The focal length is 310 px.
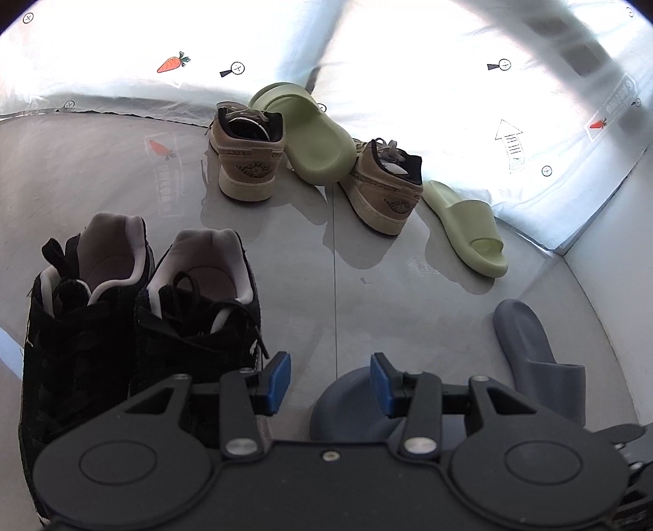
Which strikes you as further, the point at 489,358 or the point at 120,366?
the point at 489,358

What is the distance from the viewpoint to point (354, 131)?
0.548 m

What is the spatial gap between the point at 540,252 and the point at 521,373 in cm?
55.2

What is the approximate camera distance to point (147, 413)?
7.1 centimetres

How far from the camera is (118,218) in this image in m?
0.179

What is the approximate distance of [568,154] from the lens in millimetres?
507

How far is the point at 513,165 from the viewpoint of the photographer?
0.555 m

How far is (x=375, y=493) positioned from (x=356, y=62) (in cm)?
58.7

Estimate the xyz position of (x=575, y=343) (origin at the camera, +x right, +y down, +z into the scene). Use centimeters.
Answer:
(50.0, 12.3, 46.8)

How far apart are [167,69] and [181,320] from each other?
597 millimetres

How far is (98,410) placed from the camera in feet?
0.387

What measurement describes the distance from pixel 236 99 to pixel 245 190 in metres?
0.309

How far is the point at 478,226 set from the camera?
1.493 ft

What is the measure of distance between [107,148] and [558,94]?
865mm

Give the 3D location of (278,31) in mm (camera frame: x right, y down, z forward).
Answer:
(-95, -446, 393)

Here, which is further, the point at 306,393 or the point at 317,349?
the point at 317,349

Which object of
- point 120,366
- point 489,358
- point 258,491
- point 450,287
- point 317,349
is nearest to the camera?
point 258,491

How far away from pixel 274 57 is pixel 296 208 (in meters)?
0.322

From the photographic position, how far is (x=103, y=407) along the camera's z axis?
0.397 feet

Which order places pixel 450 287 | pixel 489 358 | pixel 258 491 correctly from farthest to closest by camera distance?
pixel 450 287 → pixel 489 358 → pixel 258 491

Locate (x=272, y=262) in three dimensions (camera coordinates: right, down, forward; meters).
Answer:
(-0.063, -0.023, 0.317)

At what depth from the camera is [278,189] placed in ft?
1.349

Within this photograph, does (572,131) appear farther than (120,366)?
Yes
